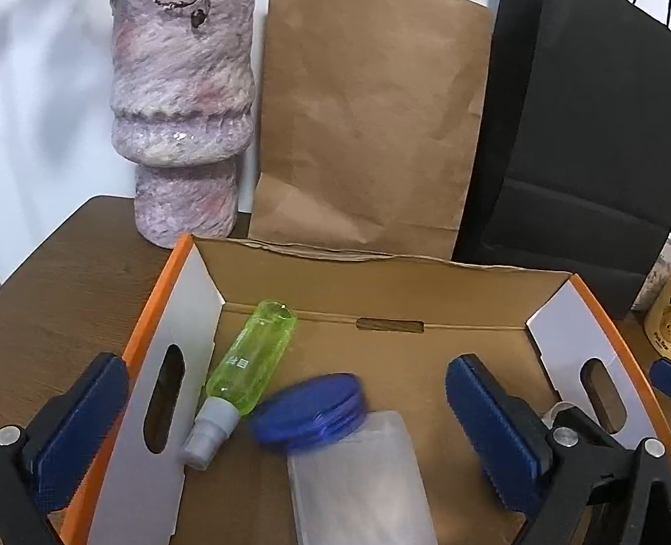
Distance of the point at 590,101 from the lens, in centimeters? About 23.8 centimeters.
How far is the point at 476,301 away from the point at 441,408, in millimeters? About 96 millimeters.
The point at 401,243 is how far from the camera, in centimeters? About 35.1 centimeters.
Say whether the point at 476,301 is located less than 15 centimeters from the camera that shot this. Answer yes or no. No.
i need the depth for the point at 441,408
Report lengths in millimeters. About 246 millimeters.
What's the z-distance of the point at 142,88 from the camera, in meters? About 0.227 meters.
